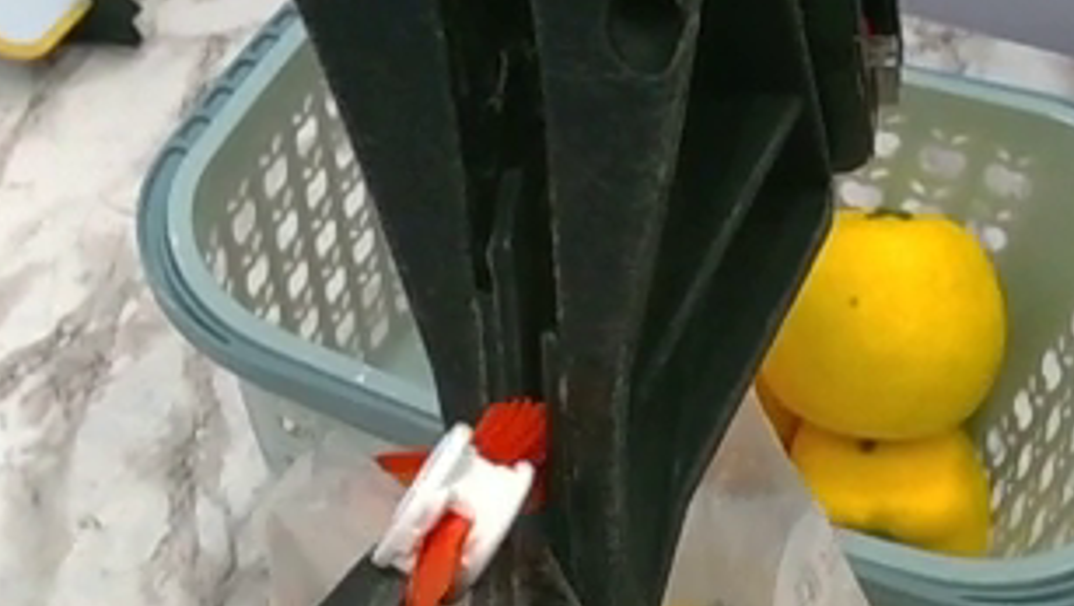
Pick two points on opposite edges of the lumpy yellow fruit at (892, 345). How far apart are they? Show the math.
Actual size ≈ 7.6 cm
Edge pixels: (847, 436), (953, 223)
Size in the image = √((953 − 847)² + (436 − 223)²) = 238 px
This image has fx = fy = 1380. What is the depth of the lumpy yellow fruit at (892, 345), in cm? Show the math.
Depth = focal length × actual size / size in the image = 1380 × 7.6 / 238 = 44.1 cm
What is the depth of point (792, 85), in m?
0.171
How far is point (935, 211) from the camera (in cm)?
47.5
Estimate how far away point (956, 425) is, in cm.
45.1
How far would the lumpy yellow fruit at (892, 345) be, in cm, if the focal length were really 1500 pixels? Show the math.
Depth = focal length × actual size / size in the image = 1500 × 7.6 / 238 = 47.9 cm
